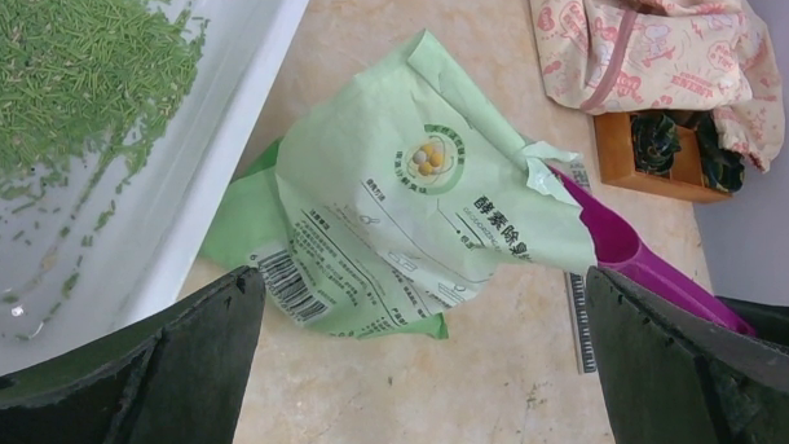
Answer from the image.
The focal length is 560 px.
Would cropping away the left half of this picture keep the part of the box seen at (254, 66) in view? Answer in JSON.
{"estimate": "no"}
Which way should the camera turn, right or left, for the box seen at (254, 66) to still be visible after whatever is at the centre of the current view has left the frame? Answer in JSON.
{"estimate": "left"}
